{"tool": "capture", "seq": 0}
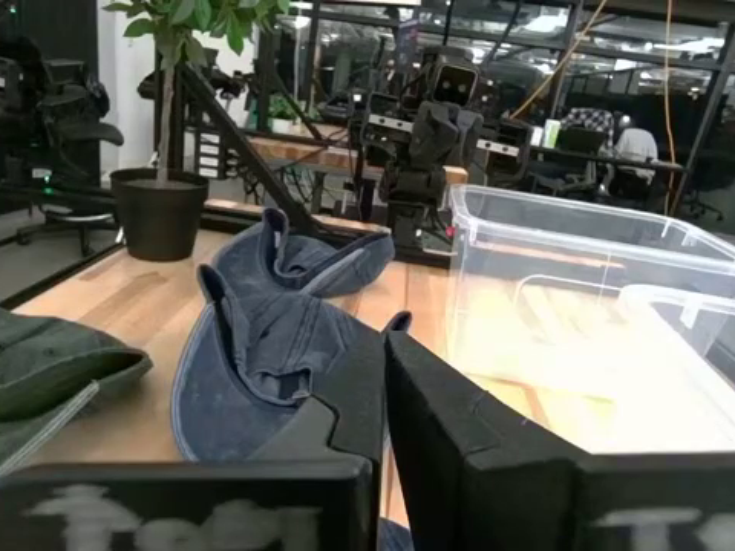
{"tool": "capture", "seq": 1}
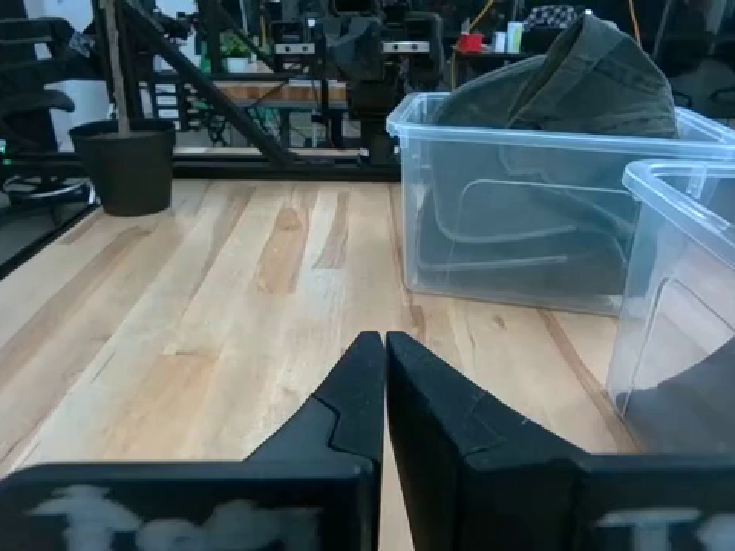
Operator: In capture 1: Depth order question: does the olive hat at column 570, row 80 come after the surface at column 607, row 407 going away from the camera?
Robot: yes
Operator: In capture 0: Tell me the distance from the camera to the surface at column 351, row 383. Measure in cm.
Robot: 7.8
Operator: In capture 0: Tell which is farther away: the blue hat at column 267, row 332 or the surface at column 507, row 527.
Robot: blue hat at column 267, row 332
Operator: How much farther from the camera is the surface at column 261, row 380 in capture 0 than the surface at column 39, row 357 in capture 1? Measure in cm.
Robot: 6.1
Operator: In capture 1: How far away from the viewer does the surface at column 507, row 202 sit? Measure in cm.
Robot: 39.0
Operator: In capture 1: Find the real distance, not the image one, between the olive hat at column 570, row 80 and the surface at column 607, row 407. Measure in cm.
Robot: 28.8
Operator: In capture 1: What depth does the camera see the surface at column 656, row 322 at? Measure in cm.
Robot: 28.2
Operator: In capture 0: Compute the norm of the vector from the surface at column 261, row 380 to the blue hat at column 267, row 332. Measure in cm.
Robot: 7.3
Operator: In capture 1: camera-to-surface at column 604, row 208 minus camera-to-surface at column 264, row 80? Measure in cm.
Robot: -139.1
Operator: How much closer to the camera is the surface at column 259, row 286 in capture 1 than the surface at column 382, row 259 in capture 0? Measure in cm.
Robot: 20.6
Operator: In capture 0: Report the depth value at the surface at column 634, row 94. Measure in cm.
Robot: 435.9
